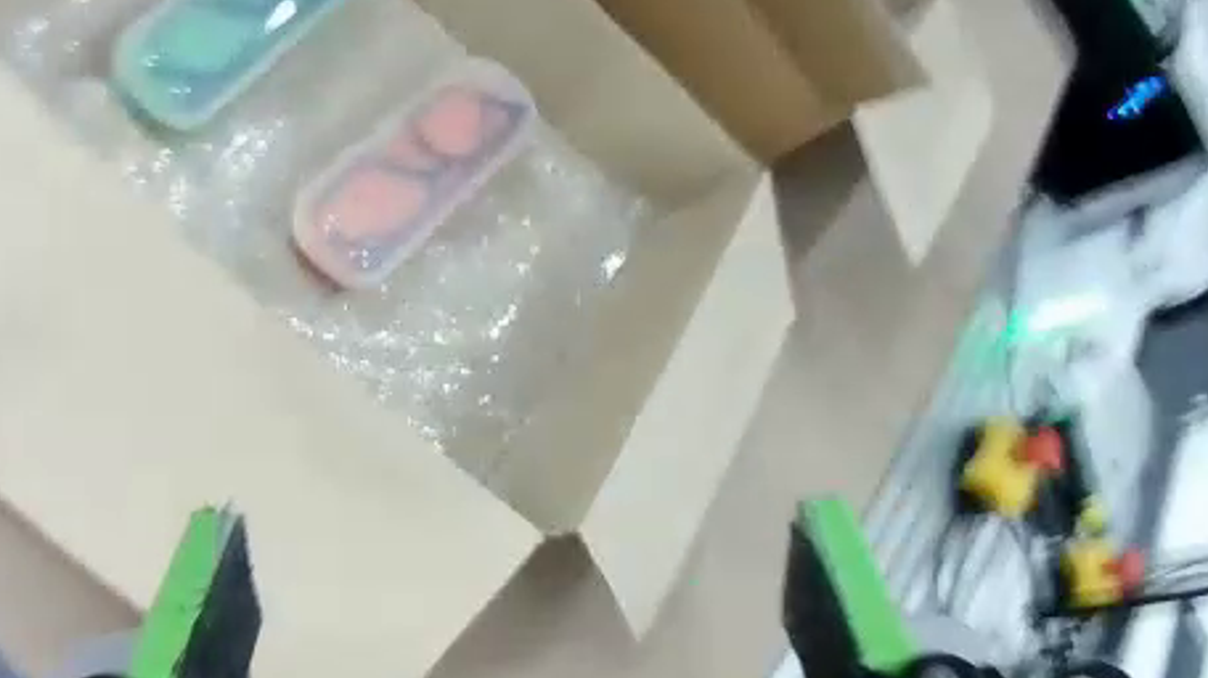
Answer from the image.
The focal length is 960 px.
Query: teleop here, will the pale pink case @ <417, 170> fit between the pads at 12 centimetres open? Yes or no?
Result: yes
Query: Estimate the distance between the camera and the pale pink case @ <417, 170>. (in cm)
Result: 53.3
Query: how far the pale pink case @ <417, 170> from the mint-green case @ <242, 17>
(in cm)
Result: 12.9
